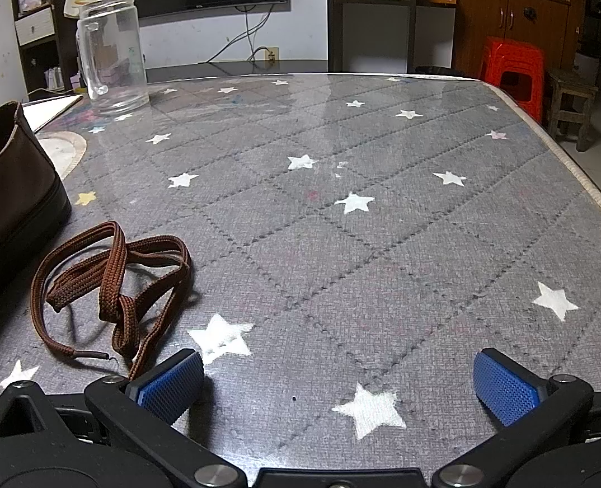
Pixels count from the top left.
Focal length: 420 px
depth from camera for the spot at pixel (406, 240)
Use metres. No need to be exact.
Approx. 0.21 metres.
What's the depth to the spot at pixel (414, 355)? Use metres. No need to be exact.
Approx. 0.15 metres.
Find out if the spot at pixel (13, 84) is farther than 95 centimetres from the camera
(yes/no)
Yes.
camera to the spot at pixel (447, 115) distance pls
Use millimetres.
Approx. 371 millimetres.
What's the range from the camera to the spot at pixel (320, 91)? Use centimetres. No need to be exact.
Approx. 44 centimetres.
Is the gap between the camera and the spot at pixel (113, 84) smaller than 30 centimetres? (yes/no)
No.
